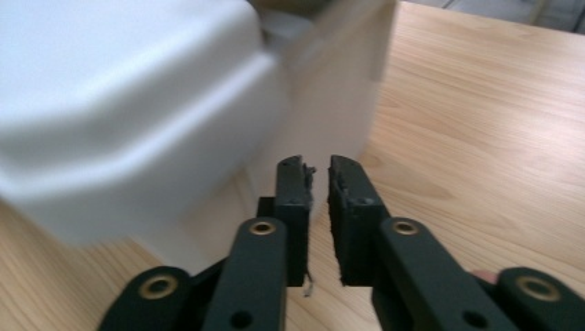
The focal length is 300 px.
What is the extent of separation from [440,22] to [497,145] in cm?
18.4

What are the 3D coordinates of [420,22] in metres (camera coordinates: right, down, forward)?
(0.142, -0.158, 0.330)

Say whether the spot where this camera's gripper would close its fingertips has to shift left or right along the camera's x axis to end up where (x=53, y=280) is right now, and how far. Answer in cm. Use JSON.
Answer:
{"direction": "left", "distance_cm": 15.0}

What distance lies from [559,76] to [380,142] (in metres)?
0.175

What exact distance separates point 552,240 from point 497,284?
15.1cm

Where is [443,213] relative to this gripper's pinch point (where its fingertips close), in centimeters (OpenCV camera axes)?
(8.4, 2.3, 7.0)

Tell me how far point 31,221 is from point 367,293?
226 mm

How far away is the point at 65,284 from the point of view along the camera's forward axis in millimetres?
174

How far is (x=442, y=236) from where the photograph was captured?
17.3cm

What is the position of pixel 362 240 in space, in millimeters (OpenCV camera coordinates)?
(18, 19, 76)

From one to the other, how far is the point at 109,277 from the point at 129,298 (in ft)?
0.490

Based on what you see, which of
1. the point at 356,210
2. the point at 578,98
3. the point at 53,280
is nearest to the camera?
the point at 356,210

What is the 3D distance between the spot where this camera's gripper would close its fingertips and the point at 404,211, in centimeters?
9.7

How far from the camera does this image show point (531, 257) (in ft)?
0.528

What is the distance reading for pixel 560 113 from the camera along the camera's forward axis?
22.5 cm

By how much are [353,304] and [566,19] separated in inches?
69.92

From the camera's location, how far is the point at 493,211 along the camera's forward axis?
18.0 centimetres

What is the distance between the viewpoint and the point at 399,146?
218 mm

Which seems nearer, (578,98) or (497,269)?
(497,269)

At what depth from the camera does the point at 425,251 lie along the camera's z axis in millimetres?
62

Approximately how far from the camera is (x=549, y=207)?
178 mm

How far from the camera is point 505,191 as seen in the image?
18.8cm

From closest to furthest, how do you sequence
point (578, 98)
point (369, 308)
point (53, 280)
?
point (369, 308)
point (53, 280)
point (578, 98)

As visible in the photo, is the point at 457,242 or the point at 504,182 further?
the point at 504,182

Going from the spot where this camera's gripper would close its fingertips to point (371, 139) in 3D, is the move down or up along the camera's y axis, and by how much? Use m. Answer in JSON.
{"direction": "up", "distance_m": 0.025}

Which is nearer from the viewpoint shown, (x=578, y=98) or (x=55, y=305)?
(x=55, y=305)

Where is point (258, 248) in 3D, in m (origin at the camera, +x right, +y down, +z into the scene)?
(-0.007, 0.018, 0.064)
